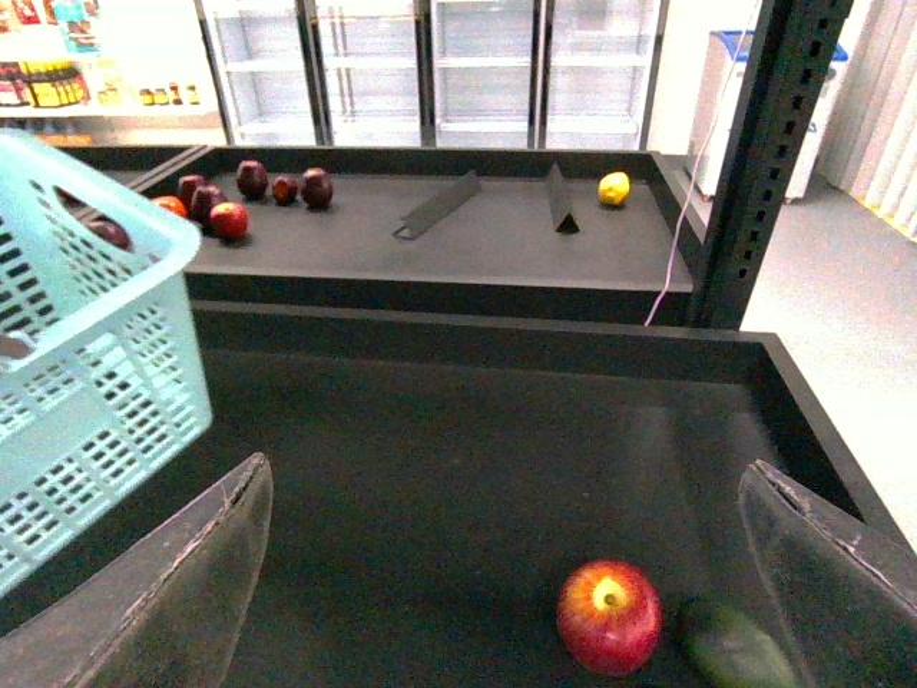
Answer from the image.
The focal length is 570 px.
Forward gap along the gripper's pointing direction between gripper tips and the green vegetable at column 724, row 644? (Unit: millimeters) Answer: About 187 mm
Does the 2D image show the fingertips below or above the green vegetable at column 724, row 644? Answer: Above
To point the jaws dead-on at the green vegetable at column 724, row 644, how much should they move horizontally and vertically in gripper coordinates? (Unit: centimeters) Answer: 19.4 cm to the right, 34.1 cm down
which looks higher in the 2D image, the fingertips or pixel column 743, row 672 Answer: The fingertips
